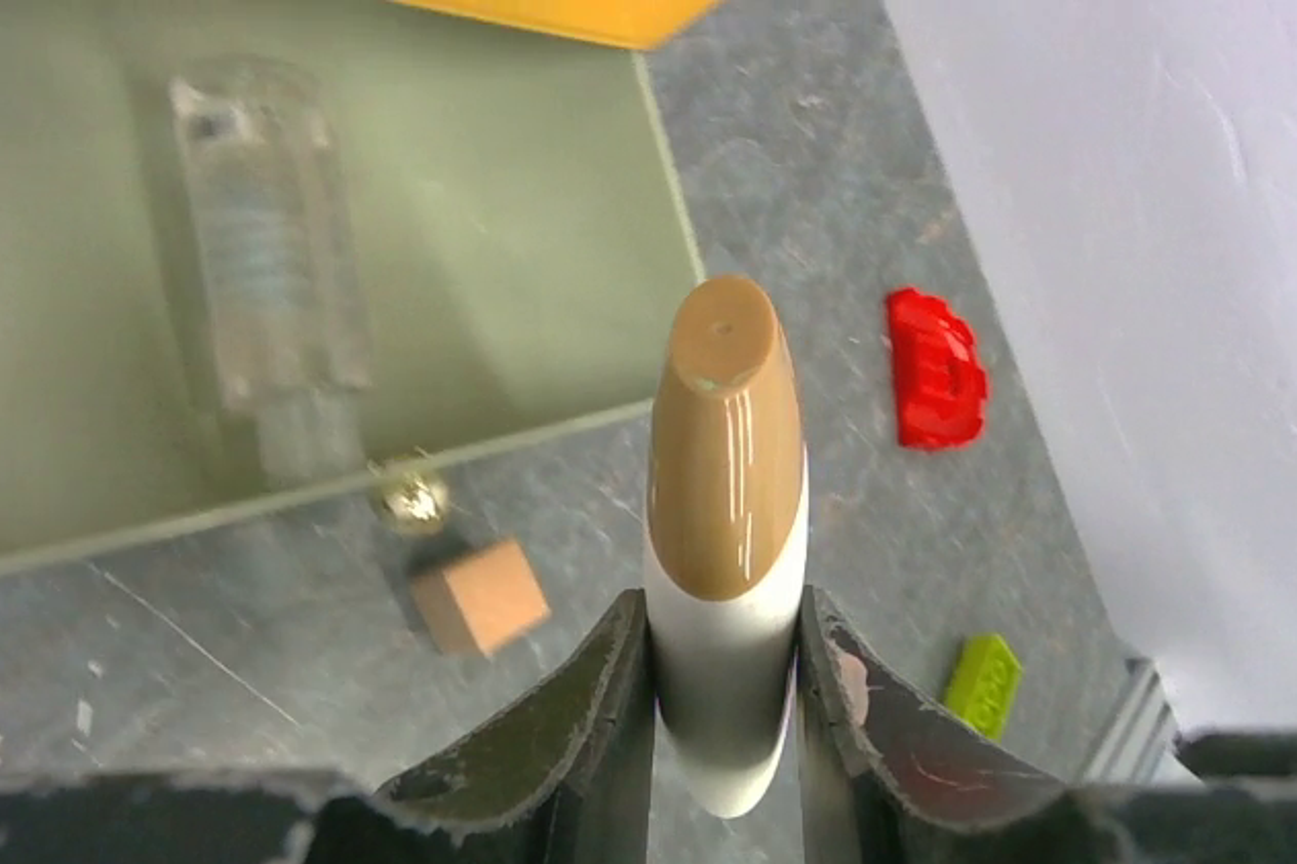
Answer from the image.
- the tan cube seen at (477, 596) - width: 3.9 cm
